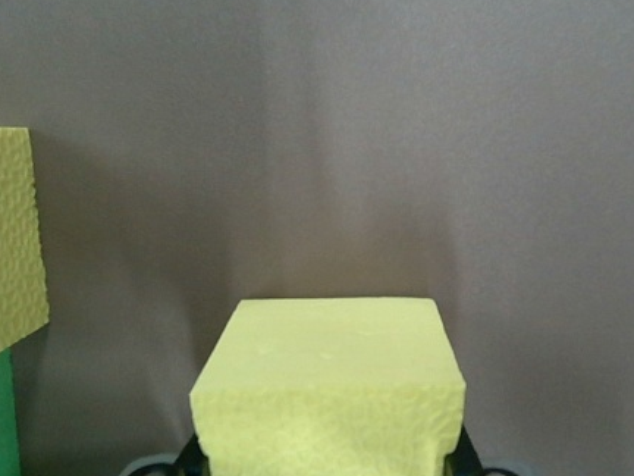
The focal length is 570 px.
foreground pick, the spot at 151,147 vs the spot at 269,391 ... The spot at 269,391.
greater camera distance (the spot at 19,441, the yellow cube at pixel 326,441) ... The spot at 19,441.
lens-to-spot at 150,316 distance ... 185 millimeters.
the spot at 303,438 ↔ the yellow cube at pixel 326,441 distance ... 5 millimeters.
the spot at 303,438 camera range ... 122 millimeters.
the spot at 151,147 to the spot at 150,316 dist ... 53 millimeters.
